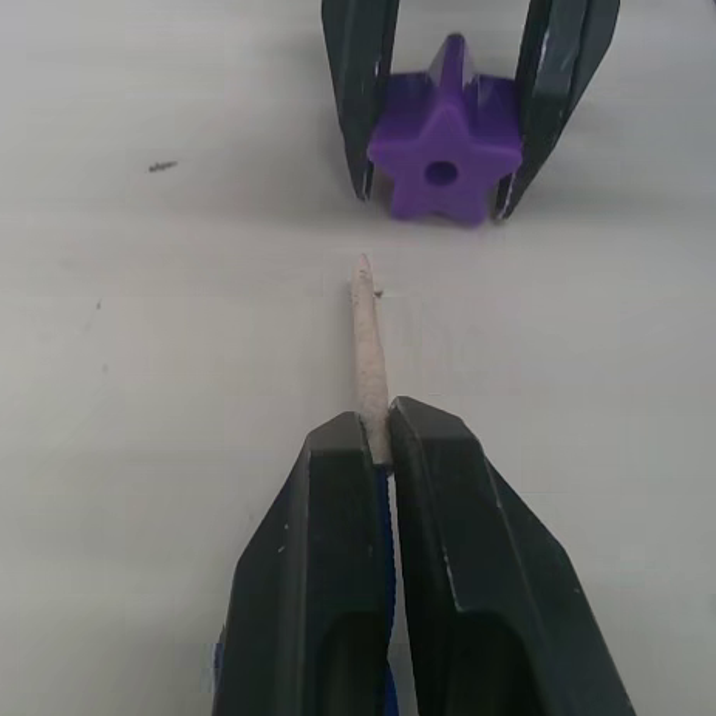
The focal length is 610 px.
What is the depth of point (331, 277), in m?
0.128
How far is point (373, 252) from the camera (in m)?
0.133
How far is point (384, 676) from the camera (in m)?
0.062
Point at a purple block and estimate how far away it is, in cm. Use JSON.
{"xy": [446, 153], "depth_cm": 12.1}
